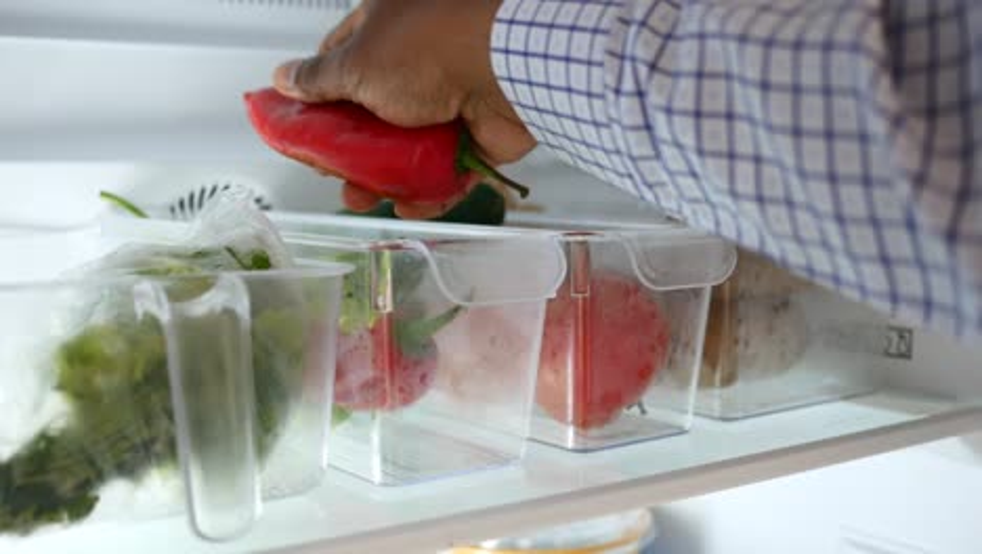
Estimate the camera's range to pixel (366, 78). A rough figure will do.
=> 99 cm
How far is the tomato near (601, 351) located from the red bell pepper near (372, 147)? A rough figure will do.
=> 15 cm
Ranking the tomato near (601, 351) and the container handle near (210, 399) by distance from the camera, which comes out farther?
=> The tomato
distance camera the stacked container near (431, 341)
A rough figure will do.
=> 95 cm
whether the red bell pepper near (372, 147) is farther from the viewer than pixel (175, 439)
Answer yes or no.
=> Yes
